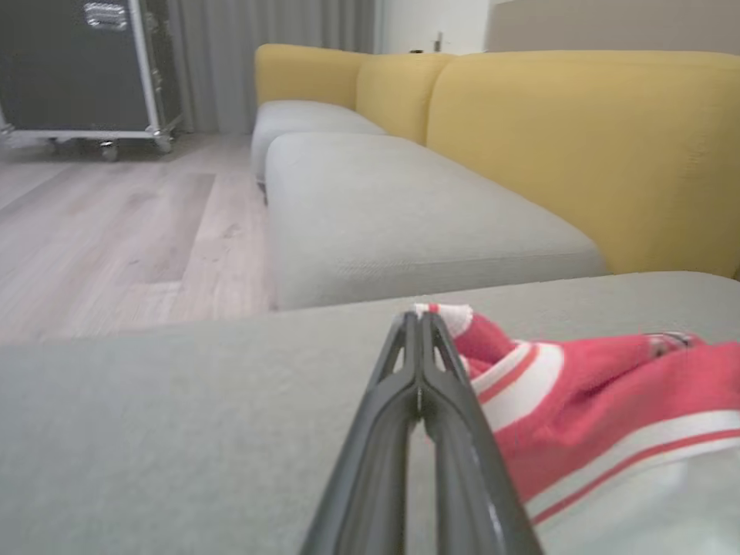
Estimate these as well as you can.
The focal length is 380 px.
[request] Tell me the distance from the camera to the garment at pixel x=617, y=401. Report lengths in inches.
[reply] Estimated at 5.7 inches.
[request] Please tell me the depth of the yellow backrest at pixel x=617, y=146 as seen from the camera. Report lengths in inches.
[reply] 26.1 inches.
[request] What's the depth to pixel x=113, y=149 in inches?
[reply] 85.0 inches from the camera.
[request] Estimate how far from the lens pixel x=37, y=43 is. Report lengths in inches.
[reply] That's 73.0 inches.
